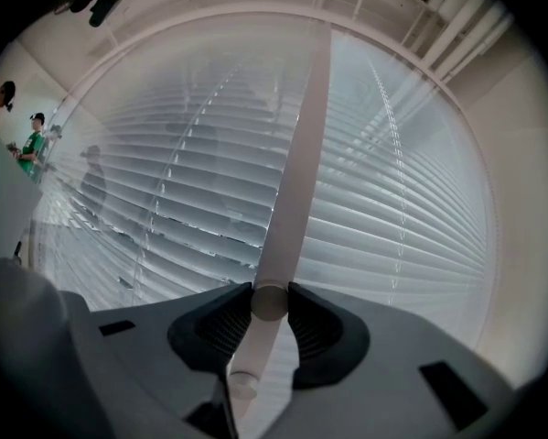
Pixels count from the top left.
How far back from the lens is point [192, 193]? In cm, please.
14.4 centimeters
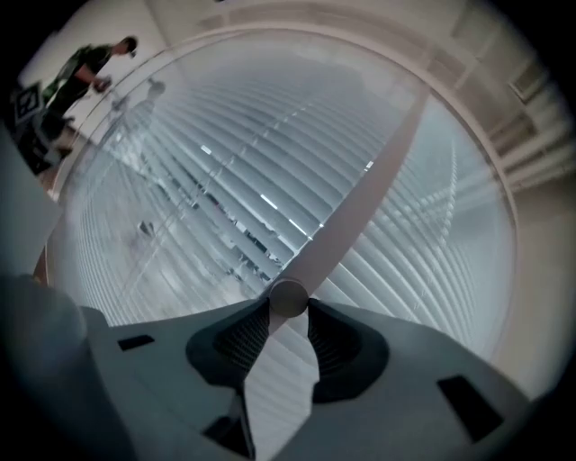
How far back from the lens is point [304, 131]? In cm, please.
17.8 centimeters
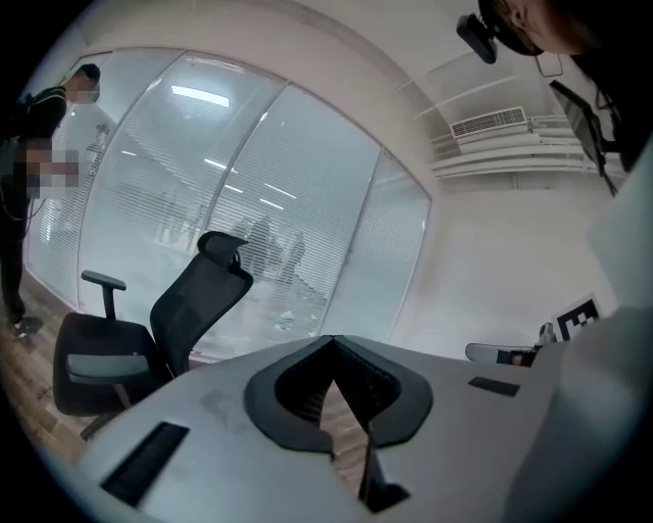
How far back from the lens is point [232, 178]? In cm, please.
83.3 centimeters
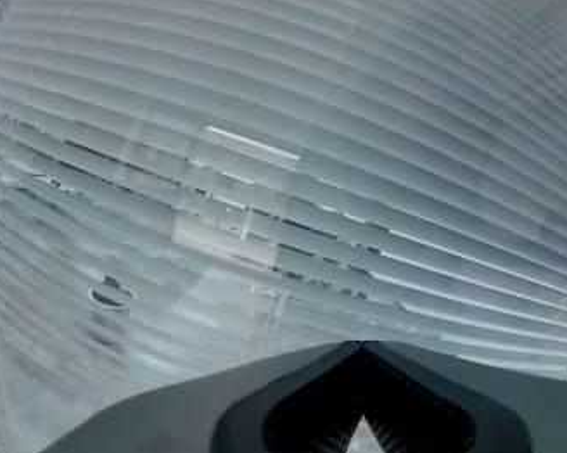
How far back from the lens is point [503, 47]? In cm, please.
18.8 centimeters
